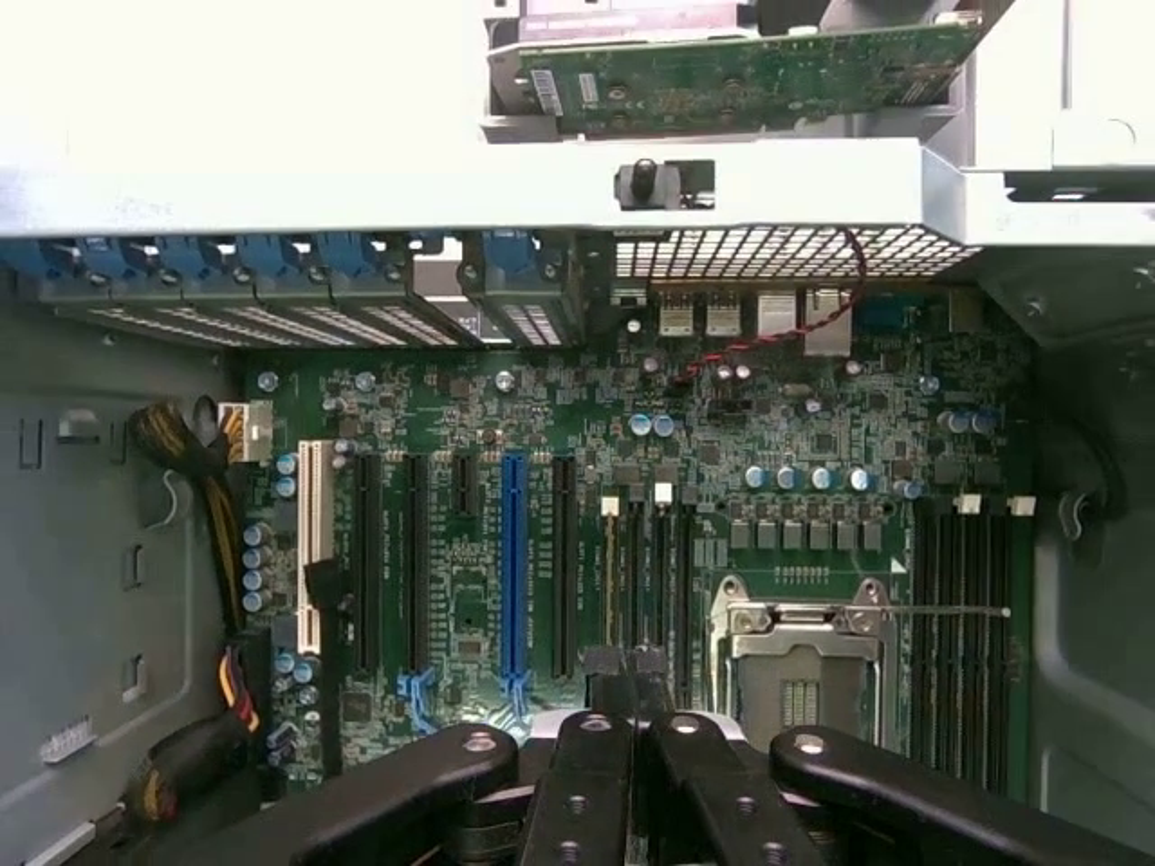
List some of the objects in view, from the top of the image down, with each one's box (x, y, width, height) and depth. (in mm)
1. green circuit board: [522, 20, 460, 117]; 246 mm
2. green circuit board: [247, 294, 783, 471]; 289 mm
3. black cable bundle: [128, 397, 117, 240]; 230 mm
4. silver CPU socket: [709, 576, 190, 175]; 284 mm

